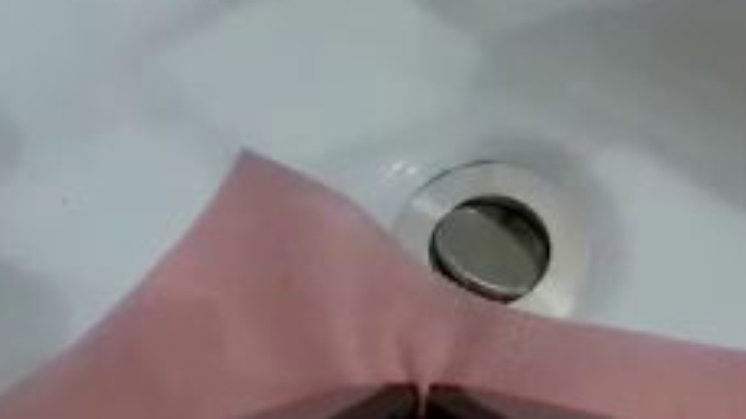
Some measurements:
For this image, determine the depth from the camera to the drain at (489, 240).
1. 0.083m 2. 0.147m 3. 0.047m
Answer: 2
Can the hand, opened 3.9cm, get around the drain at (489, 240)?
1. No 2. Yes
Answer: 1
